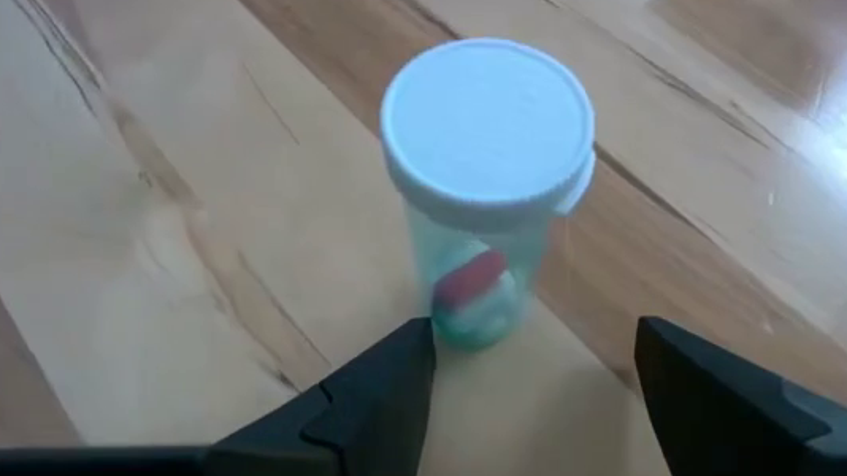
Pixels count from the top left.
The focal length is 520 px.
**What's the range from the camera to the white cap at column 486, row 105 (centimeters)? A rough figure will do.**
6 cm, roughly.

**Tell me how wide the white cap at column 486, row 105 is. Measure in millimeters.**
Looks like 26 mm.

